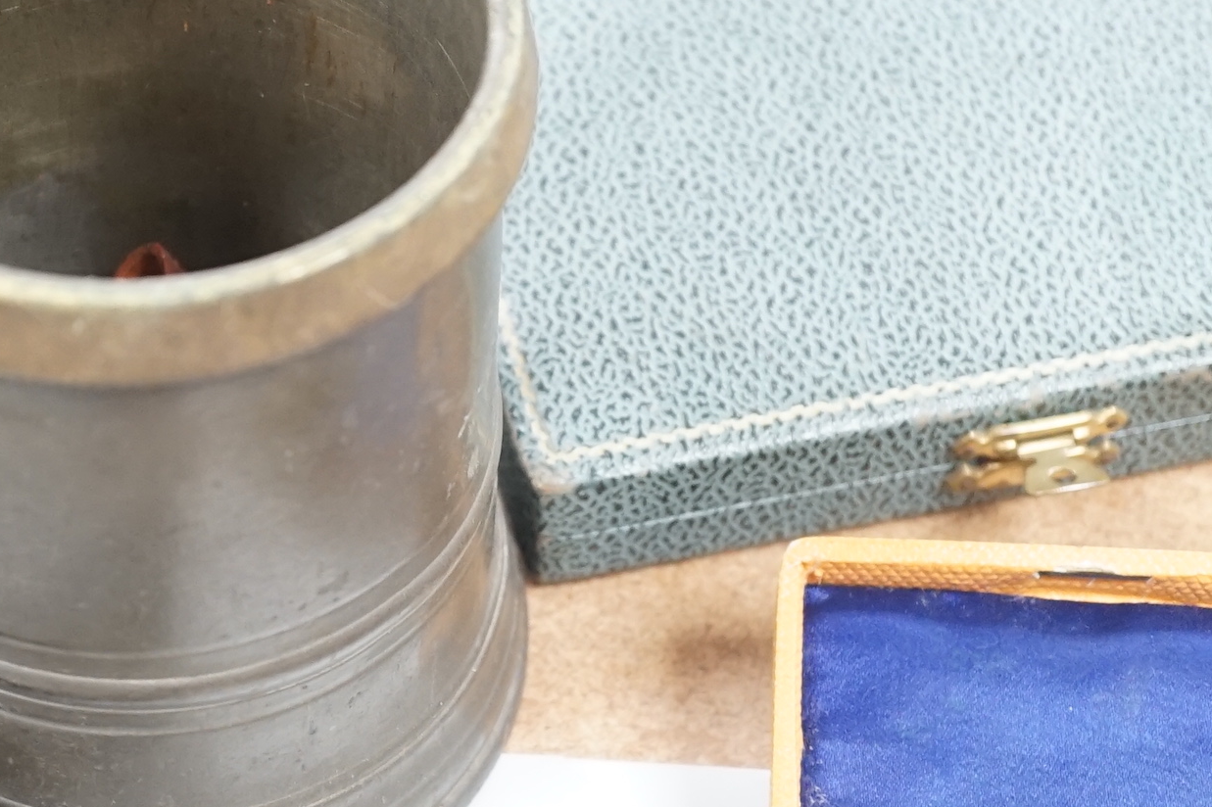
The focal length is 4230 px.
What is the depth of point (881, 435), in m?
0.602
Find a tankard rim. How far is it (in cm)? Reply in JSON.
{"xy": [169, 305], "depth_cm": 47.0}
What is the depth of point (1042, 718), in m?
0.564
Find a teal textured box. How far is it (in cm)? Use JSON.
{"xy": [929, 87], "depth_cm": 64.0}
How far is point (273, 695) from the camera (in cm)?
53.2
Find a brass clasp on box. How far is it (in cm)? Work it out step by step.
Position in the image: (1039, 453)
Opposite edges: (950, 469), (1130, 423)
Size in the image = sqrt((1130 - 950)**2 + (469 - 423)**2) = 186 px
Physical size ~ 2.7 cm
Distance = focal length * physical size / size in the image = 4230 * 2.7 / 186 = 61.4 cm
